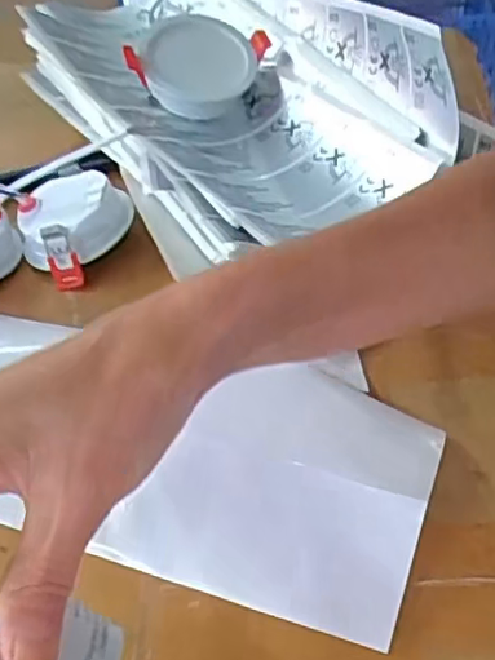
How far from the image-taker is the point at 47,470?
21.6 cm

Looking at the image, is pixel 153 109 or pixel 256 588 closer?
pixel 256 588

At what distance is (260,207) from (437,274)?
147 millimetres

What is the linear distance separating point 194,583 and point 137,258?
8.73 inches

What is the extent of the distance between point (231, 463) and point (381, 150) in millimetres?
205

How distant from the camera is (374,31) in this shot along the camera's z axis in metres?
0.442

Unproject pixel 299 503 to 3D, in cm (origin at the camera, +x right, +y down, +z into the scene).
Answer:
(2.2, 7.3, 31.4)

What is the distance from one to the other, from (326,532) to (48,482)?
0.448 ft

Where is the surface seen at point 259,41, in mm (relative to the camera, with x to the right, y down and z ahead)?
(7, -180, 498)

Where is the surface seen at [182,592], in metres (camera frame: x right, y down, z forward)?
(-0.028, 0.113, 0.317)

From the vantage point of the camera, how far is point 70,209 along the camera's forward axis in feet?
1.509

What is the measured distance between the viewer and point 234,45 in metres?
0.506

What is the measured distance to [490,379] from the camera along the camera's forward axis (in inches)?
15.32

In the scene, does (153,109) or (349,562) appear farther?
(153,109)

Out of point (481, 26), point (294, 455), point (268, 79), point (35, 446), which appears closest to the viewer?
point (35, 446)

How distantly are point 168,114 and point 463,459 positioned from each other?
11.04 inches

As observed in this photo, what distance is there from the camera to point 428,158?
411 millimetres

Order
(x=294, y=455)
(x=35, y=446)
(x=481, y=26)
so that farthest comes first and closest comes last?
(x=481, y=26)
(x=294, y=455)
(x=35, y=446)

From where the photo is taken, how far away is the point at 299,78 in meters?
0.494

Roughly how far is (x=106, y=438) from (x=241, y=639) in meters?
0.134

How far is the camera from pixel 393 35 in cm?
42.4

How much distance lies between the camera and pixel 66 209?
1.518 ft

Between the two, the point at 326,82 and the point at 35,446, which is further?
the point at 326,82
